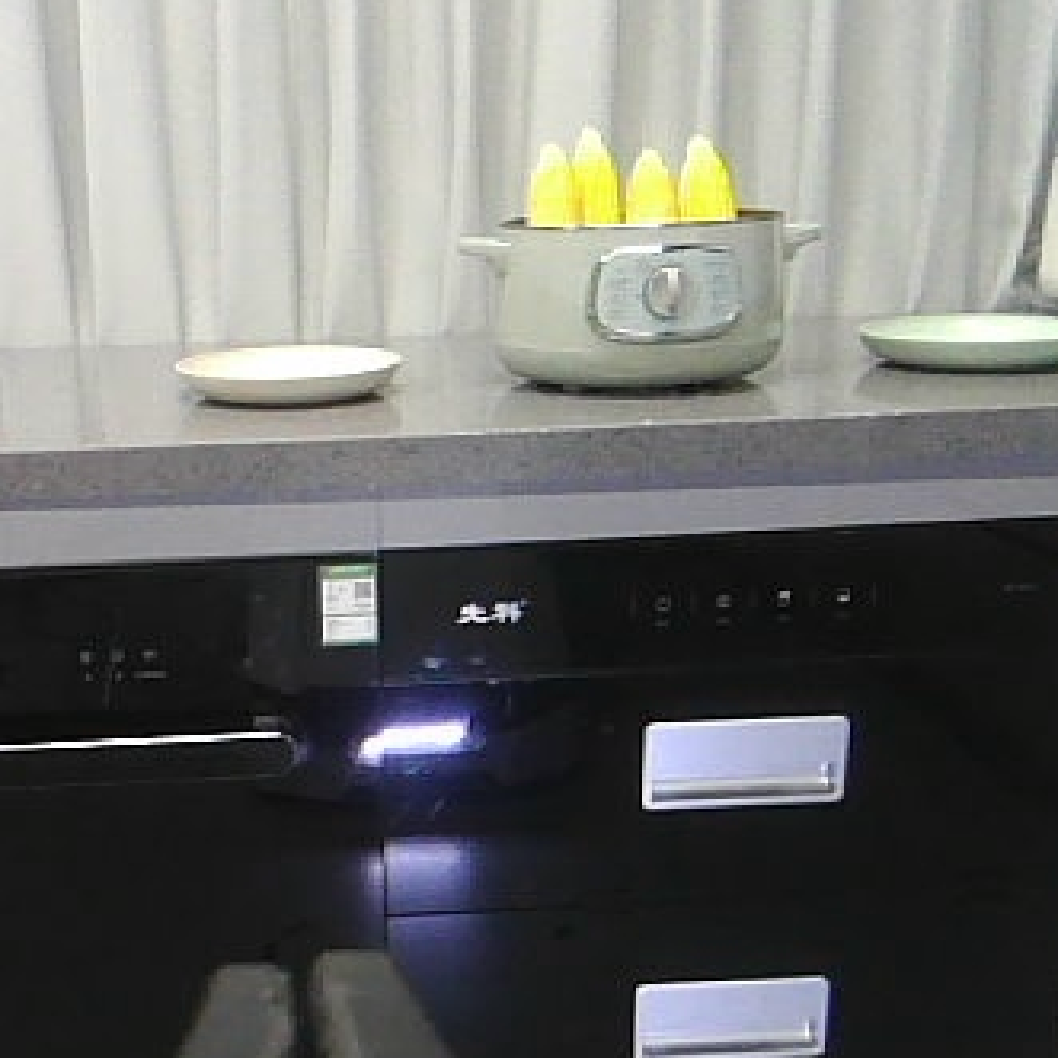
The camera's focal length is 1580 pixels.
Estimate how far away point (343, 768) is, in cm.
126.7
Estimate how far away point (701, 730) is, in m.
1.27
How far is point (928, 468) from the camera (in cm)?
120.6
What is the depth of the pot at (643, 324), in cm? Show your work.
Real span ~ 12.2 cm
Edge pixels: (640, 229), (646, 386)
Span in the image = sqrt((646 - 640)**2 + (386 - 229)**2) = 157 px
Depth = focal length * real span / span in the image = 1580 * 12.2 / 157 = 122.8 cm
